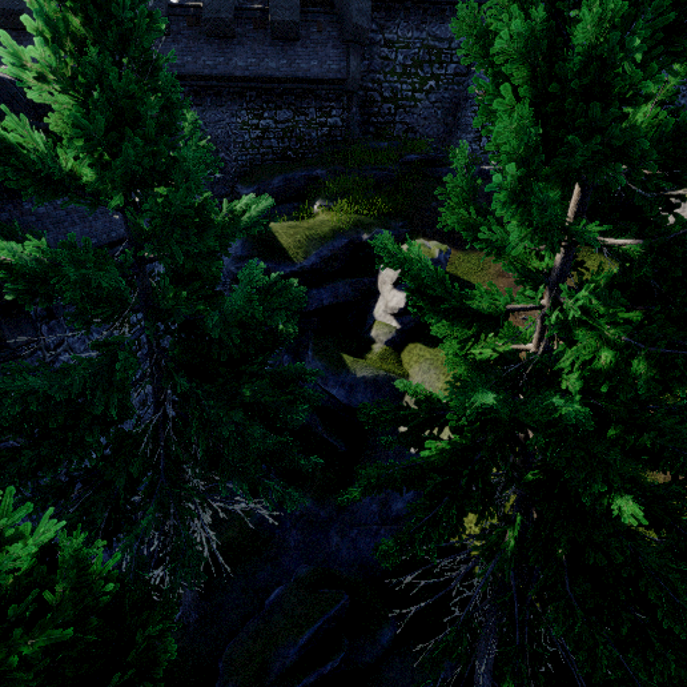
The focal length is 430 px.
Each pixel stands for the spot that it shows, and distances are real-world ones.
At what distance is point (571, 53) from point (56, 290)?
6317 mm

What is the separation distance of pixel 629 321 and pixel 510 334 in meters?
1.59

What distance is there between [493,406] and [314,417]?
10.7m

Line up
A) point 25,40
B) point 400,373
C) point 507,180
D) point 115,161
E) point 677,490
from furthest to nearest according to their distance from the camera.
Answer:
point 25,40, point 400,373, point 677,490, point 115,161, point 507,180

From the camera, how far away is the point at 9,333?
787cm

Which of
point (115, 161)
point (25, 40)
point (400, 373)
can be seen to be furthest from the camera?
point (25, 40)

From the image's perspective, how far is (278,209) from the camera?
20.1m

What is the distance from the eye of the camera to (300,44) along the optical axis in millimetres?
20711

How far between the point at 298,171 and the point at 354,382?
12653 mm

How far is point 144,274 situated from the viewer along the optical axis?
6.80 meters

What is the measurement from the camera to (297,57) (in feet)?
68.6

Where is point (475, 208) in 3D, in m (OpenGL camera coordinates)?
(1.72, 1.75, -5.49)

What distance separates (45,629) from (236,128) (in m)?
23.6

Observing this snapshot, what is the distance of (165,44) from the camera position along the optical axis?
802 inches

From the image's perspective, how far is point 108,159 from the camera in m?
5.55

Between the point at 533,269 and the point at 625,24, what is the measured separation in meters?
2.82

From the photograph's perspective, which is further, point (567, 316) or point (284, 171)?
point (284, 171)

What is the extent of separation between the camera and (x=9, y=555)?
8.89 ft

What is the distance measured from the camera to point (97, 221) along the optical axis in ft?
34.9

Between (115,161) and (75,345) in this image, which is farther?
(75,345)

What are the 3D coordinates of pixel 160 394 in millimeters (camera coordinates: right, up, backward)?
(-3254, -917, -7669)

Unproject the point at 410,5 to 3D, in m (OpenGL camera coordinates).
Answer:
(3.62, 18.03, -22.81)

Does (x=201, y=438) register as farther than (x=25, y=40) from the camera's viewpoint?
No
